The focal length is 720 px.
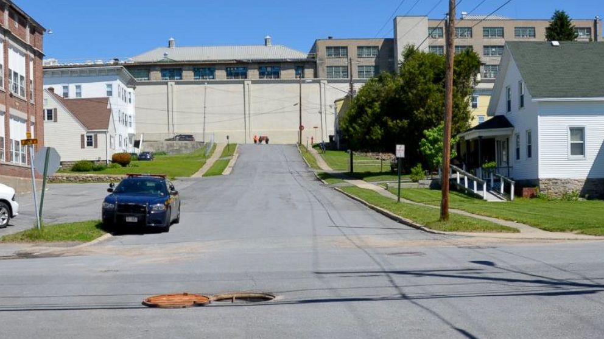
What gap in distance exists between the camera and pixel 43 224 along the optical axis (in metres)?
24.4

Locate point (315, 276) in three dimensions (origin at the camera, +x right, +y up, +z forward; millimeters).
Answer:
(241, -1887, 12602)

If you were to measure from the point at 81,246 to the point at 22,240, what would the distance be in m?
2.04

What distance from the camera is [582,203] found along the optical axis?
34500 mm

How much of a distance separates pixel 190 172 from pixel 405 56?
20404 millimetres

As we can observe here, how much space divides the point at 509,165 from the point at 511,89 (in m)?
4.41

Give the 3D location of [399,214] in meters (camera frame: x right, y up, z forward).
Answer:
(3.64, -1.68, 26.64)

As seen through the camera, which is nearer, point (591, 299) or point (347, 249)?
point (591, 299)

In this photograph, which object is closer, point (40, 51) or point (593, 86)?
point (593, 86)

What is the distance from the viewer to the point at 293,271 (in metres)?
13.3

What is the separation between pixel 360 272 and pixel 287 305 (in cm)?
334

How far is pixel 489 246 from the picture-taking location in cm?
1758

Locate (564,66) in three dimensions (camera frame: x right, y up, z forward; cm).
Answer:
(1455, 575, 3972)

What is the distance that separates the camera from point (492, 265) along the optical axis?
13.6m

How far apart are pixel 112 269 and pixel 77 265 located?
4.03ft

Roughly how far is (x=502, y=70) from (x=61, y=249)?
3124 centimetres

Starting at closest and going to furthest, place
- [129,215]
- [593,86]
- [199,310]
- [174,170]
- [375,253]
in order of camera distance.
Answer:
[199,310]
[375,253]
[129,215]
[593,86]
[174,170]

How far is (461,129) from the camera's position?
50.1m

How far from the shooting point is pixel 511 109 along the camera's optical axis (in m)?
41.7

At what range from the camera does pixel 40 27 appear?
45.9 m

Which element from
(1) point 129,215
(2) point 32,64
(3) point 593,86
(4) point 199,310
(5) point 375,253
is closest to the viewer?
(4) point 199,310

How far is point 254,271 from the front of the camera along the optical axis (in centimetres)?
1353

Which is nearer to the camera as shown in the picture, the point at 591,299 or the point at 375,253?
the point at 591,299
